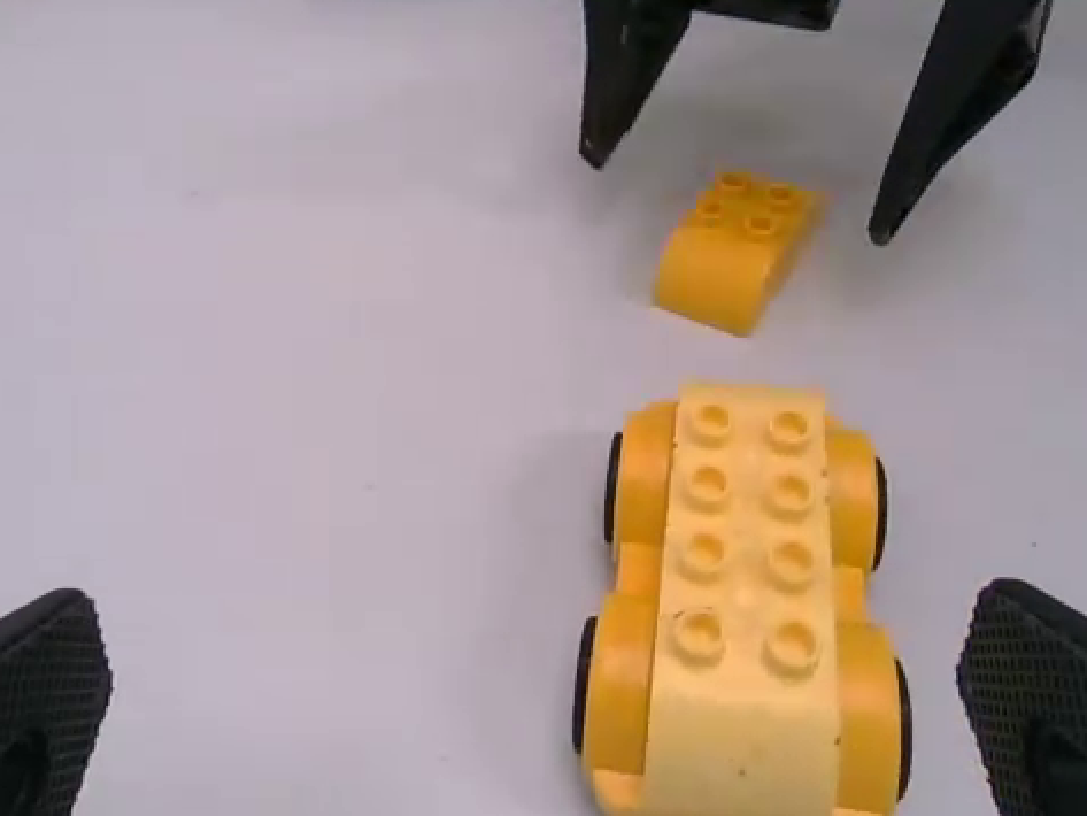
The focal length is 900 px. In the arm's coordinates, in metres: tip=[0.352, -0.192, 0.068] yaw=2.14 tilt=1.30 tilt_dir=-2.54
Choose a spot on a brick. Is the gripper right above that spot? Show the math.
Brick: pixel (738, 249)
Going straight down, the gripper lands: below the image
Gap right in the image ≈ 0.050 m
Gap up in the image ≈ 0.162 m
Image right, in the arm's axes = (cos(yaw), sin(yaw)) = (cos(2.14), sin(2.14)) = (-0.539, 0.842)
Image up, in the arm's axes = (-sin(yaw), cos(yaw)) = (-0.842, -0.539)
Move = gap right × image right + gap up × image up = 0.050 × (-0.539, 0.842) + 0.162 × (-0.842, -0.539) = (-0.163, -0.045) m
New position = tip + move = (0.352, -0.192) + (-0.163, -0.045) = (0.189, -0.237) m
Length of the move = √((-0.163)² + (-0.045)²) = 0.169 m
Lined up (within 0.02 m)? 0.169 ≥ 0.02, so no
